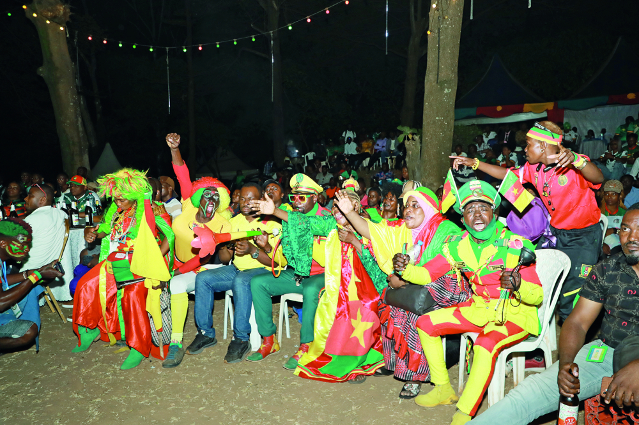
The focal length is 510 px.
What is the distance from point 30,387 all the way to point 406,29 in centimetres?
2141

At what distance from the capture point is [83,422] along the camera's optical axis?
11.8 ft

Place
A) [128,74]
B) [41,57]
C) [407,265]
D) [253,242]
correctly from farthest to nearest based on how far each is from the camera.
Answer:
1. [128,74]
2. [41,57]
3. [253,242]
4. [407,265]

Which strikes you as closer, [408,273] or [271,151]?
[408,273]

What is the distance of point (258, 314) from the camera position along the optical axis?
4539 mm

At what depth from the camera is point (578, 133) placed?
14.9 meters

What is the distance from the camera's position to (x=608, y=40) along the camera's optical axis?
17062 mm

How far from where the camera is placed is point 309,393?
3.88m

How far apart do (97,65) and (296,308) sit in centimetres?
2381

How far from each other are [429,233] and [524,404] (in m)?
1.46

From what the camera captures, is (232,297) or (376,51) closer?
(232,297)

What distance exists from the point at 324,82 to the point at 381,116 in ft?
9.91

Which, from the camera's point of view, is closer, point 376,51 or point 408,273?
point 408,273

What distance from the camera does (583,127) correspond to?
14.9 metres

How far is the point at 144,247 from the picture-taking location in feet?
14.7

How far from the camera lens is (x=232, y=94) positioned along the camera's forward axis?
24953 mm

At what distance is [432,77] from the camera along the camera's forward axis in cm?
623

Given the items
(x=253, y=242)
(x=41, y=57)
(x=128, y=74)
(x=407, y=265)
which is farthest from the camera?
(x=128, y=74)

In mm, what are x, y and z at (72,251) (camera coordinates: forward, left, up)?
(6027, 2906, -455)

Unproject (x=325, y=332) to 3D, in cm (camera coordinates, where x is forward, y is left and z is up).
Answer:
(423, -5, -99)

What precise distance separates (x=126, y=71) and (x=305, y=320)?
2142 cm

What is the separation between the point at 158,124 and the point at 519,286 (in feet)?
73.1

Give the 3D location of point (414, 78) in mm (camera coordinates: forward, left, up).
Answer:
(17453, -3233, 4582)
